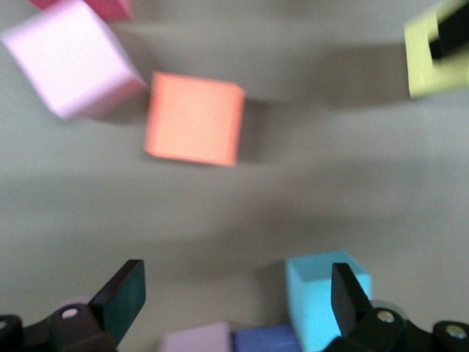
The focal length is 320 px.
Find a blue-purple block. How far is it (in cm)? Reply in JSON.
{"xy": [269, 338], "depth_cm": 29.8}
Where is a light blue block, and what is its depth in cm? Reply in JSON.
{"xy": [322, 294], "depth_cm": 26.2}
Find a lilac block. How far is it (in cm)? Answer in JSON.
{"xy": [197, 338], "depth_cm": 29.9}
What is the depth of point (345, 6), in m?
0.30
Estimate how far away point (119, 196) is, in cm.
29.0
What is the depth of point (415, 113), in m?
0.32
